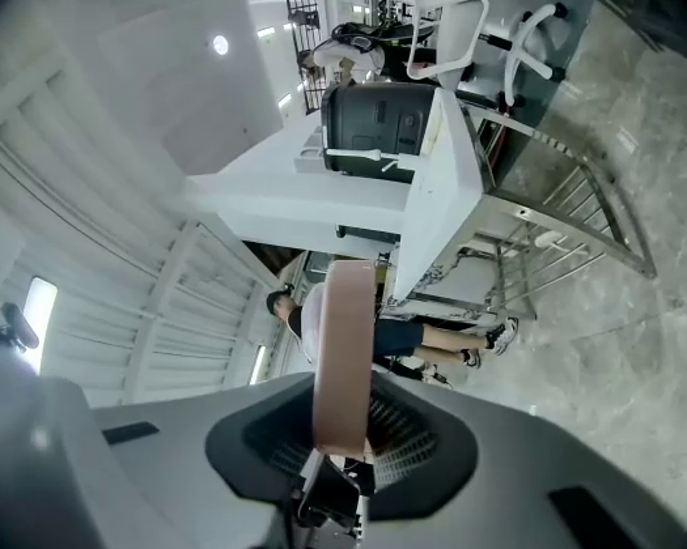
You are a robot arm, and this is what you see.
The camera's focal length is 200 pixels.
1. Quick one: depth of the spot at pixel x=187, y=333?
Roughly 206.2 cm from the viewpoint.
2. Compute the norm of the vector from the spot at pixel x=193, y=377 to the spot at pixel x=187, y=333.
Close to 66.0 cm.
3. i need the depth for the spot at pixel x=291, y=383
Estimated at 8.4 cm.
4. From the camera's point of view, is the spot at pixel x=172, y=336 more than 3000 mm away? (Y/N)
N
